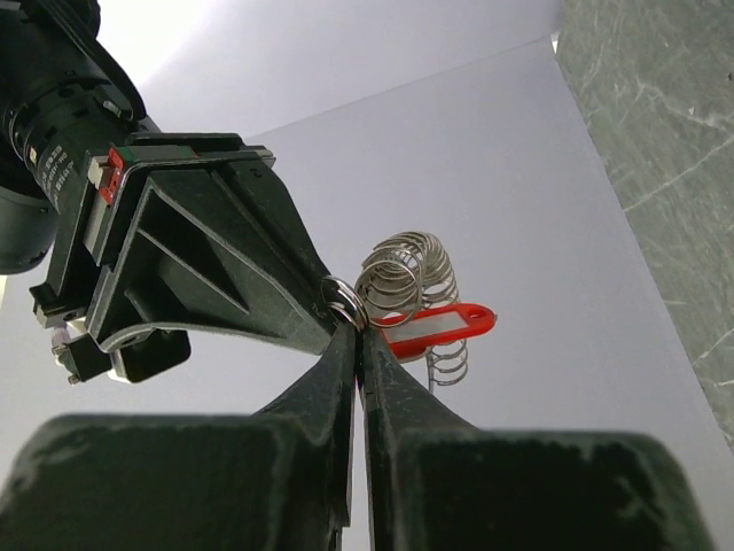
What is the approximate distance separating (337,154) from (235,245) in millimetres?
764

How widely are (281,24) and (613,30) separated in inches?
19.09

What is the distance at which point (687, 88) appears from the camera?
0.453 m

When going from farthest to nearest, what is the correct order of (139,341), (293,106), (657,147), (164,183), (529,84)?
(293,106), (529,84), (657,147), (139,341), (164,183)

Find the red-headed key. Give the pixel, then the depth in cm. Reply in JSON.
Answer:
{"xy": [442, 327], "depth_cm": 15.5}

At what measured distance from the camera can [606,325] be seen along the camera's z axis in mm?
664

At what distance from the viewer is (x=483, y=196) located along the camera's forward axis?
0.775 metres

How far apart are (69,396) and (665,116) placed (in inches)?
39.80

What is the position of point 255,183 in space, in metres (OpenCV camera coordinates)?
(-0.043, -0.037, 0.172)

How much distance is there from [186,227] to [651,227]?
0.647 meters

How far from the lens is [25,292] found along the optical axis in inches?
35.45

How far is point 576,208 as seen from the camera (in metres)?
0.730

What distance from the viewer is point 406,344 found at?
5.84 inches

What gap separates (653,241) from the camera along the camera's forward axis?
2.039 feet

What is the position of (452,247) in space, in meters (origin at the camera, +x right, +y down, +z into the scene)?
(0.146, -0.053, 0.761)

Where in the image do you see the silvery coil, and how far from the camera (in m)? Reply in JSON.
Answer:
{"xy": [407, 273], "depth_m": 0.165}

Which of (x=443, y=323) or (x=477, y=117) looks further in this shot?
(x=477, y=117)

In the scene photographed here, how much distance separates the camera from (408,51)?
0.810 m

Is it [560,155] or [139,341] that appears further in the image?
[560,155]
